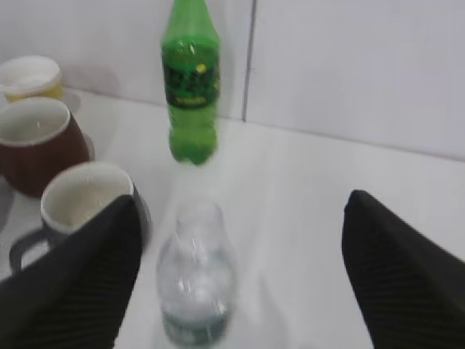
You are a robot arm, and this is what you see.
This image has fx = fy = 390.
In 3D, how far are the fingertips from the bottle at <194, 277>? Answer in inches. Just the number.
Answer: 5.0
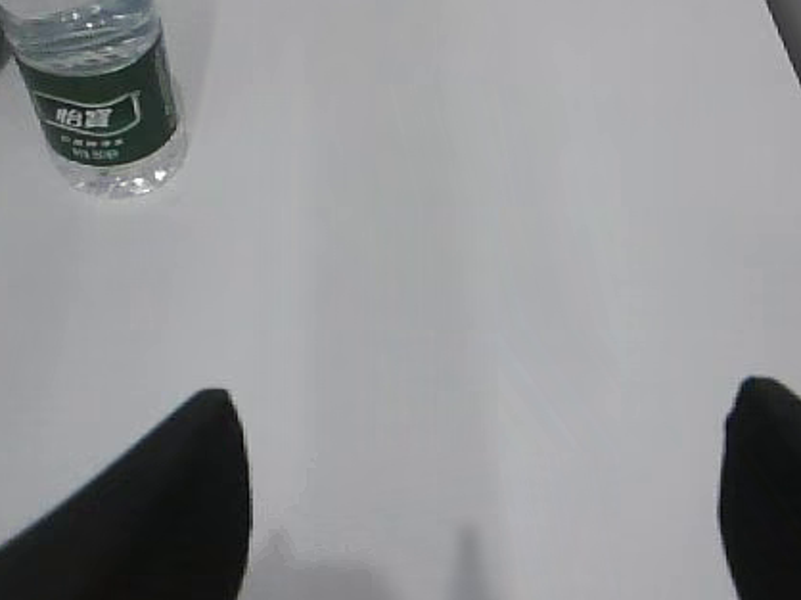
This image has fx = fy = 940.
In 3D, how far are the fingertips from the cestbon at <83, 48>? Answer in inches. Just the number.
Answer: 11.8
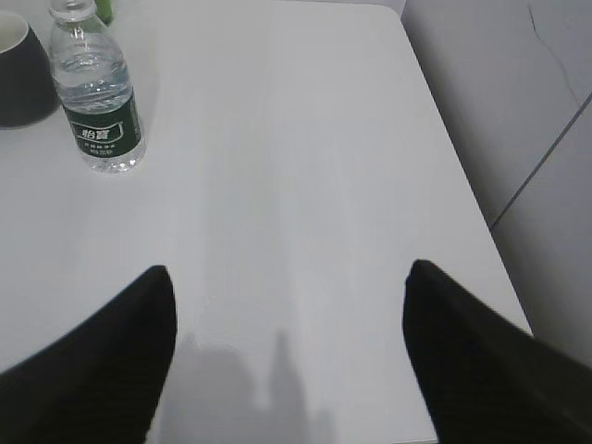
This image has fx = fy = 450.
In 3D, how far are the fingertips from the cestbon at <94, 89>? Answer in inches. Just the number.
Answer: 11.6
